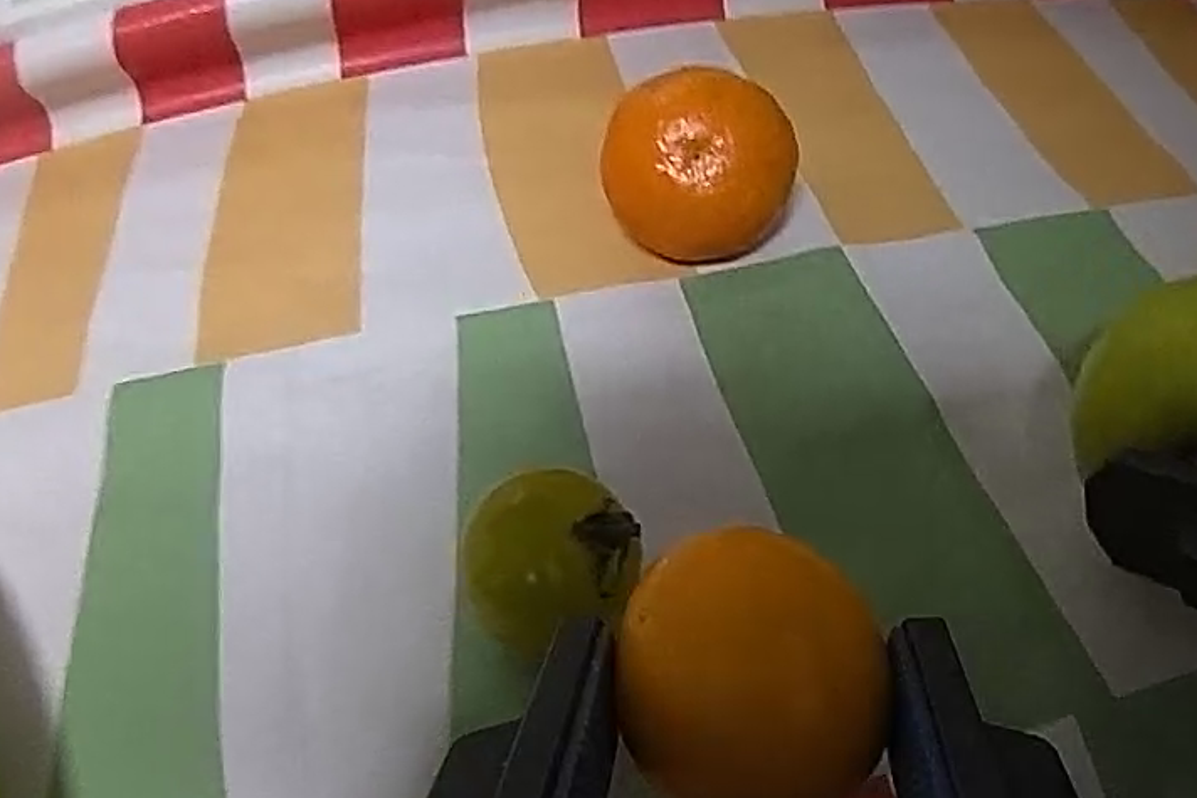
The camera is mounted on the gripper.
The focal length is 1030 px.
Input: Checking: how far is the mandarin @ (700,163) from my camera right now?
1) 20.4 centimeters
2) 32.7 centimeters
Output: 1
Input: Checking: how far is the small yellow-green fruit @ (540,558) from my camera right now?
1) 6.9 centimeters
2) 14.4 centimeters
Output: 2
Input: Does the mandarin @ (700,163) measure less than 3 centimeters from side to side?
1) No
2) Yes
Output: 1
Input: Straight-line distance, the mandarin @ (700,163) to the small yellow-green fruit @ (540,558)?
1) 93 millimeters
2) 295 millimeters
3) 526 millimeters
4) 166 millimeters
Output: 1
